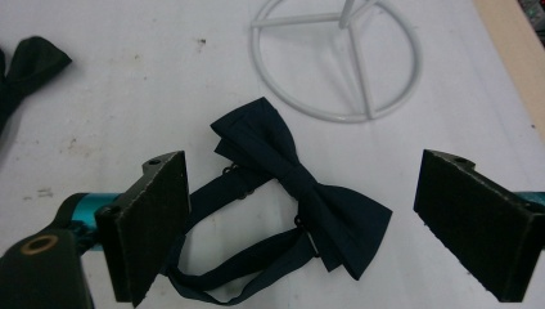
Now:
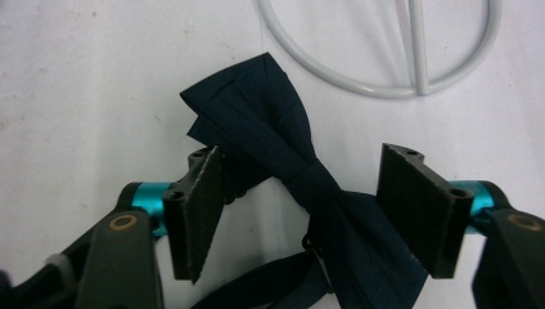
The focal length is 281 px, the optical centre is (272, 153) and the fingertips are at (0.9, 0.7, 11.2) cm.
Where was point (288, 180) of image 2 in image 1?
[281, 179]
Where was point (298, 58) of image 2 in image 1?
[285, 99]
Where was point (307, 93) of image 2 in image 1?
[292, 122]
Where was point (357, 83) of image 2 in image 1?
[327, 113]
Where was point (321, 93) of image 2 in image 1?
[302, 121]
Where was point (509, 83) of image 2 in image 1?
[434, 107]
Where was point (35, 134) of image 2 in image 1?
[109, 159]
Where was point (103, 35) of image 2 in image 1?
[151, 92]
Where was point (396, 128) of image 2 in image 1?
[356, 142]
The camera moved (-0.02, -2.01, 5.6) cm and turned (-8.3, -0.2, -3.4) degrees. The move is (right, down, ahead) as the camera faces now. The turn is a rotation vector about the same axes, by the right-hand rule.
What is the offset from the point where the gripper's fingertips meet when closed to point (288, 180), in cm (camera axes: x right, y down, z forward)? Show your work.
In image 1: (281, 179)
Lens distortion: small
Corrected for the turn = (281, 179) rotated by (8.3, 0.2, 3.4) degrees = (282, 139)
Disparity in y = 139 - 180 = -41 px
Pixels from centre = 139 - 153 = -14 px
Depth = (focal length × move down - pixels from centre × move ahead) / disparity = (281 × (-2.01) - (-14) × 5.6) / (-41) = (-564.81 - (-78.4)) / (-41) = -486.41 / (-41) = 11.9 cm
Right of the camera = (x - centre x) × depth / focal length = (288 - 272) × 11.9 / 281 = 0.7 cm
Down from the camera = (y - centre y) × depth / focal length = (180 - 153) × 11.9 / 281 = 1.1 cm
Offset = (right, down, depth) - fingertips = (0.7, 1.1, 11.9) - (0.9, 0.7, 11.2) = (-0.2, 0.4, 0.7) cm
Between the fingers? yes
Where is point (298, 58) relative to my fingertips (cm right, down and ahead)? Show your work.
In image 1: (285, 99)
Lens distortion: small
Corrected for the turn = (285, 99) rotated by (8.3, 0.2, 3.4) degrees = (291, 56)
Disparity in x = 291 - 298 = -7 px, too small to triangulate
Estimated depth ≈ 13.8 cm
Right of the camera = (x - centre x) × depth / focal length = (298 - 272) × 13.8 / 281 = 1.3 cm
Down from the camera = (y - centre y) × depth / focal length = (58 - 153) × 13.8 / 281 = -4.7 cm
Offset = (right, down, depth) - fingertips = (1.3, -4.7, 13.8) - (0.9, 0.7, 11.2) = (0.4, -5.4, 2.6) cm
Between the fingers? no
